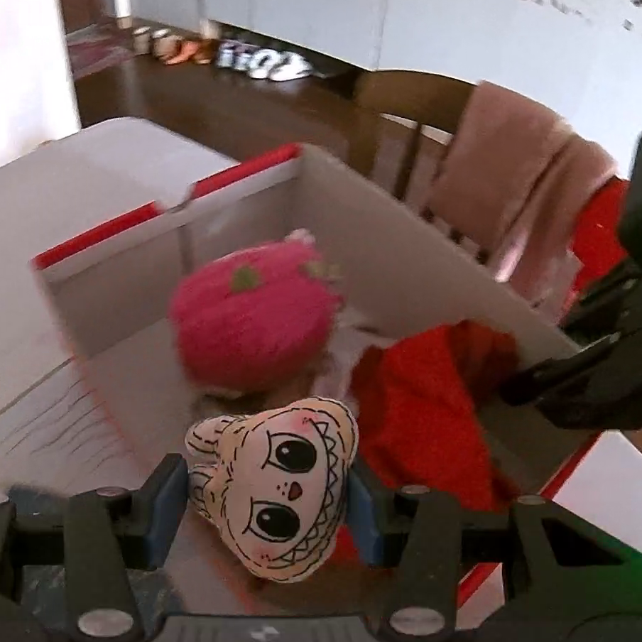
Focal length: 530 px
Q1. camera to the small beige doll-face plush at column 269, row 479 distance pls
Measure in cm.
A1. 12.7 cm

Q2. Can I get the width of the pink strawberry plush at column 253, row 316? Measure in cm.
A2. 9.1 cm

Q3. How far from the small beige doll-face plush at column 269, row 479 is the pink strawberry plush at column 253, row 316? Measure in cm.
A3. 14.0 cm

